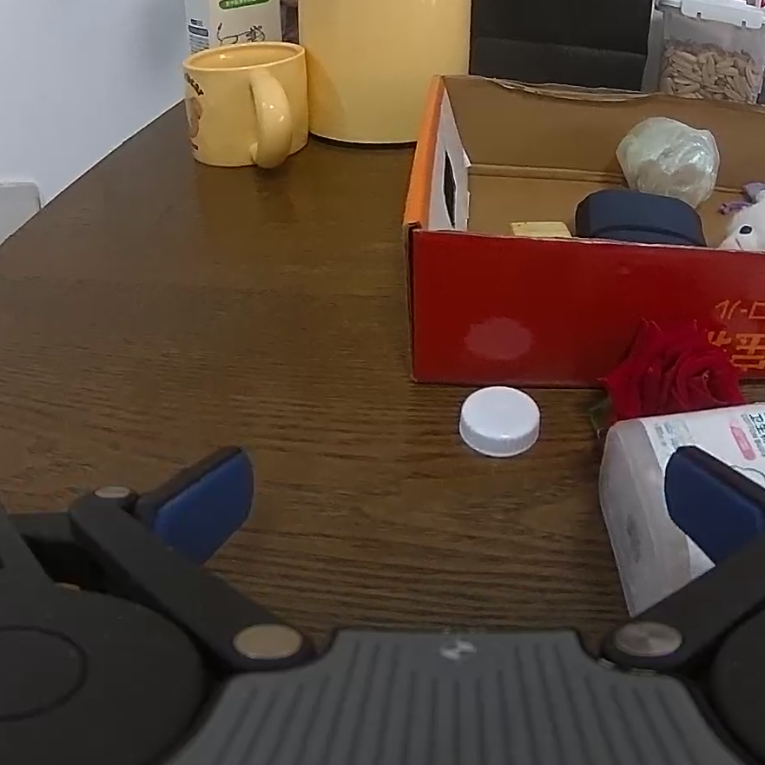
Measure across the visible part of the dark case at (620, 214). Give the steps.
Physical size ≈ 7.0 cm
Edge pixels: (575, 210), (700, 222)
Size in the image = √((700 - 575)² + (222 - 210)²) = 126 px
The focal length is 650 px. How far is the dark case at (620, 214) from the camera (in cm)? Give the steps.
Distance from the camera = focal length · physical size / size in the image = 650 · 7.0 / 126 = 36.1 cm
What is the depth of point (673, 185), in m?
0.37
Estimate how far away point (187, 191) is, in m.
0.41
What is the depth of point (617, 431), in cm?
19.0
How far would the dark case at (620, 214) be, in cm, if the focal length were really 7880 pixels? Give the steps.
Distance from the camera = focal length · physical size / size in the image = 7880 · 7.0 / 126 = 437.8 cm
